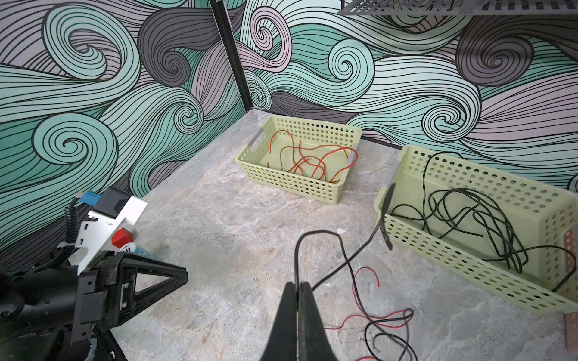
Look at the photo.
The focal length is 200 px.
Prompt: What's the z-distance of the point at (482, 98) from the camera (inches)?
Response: The point at (482, 98) sits about 18.1in away.

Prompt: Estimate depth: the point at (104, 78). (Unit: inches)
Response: Depth: 20.0in.

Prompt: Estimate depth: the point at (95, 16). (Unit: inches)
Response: Around 18.3in.

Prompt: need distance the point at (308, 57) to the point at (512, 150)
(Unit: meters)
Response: 0.580m or so.

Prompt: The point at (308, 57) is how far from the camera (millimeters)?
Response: It's roughly 629mm from the lens.

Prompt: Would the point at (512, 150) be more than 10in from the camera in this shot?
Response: Yes

